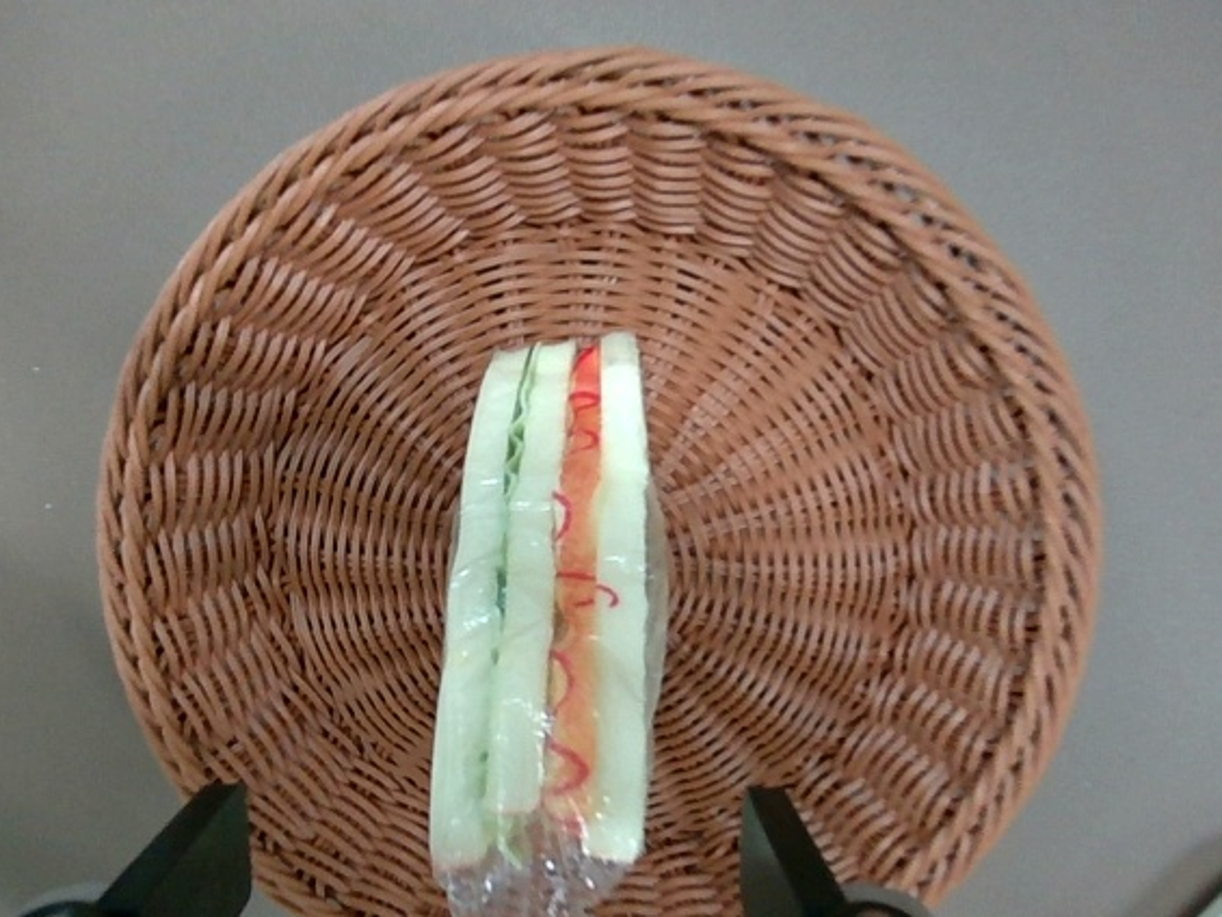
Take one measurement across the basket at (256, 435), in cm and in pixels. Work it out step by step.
Real span ≈ 28.9 cm
Edge pixels: (149, 739), (1039, 320)
Apparent span = √((1039 - 149)² + (739 - 320)²) = 984 px
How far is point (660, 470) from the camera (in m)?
0.278
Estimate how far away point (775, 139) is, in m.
0.216
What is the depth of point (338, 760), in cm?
30.4
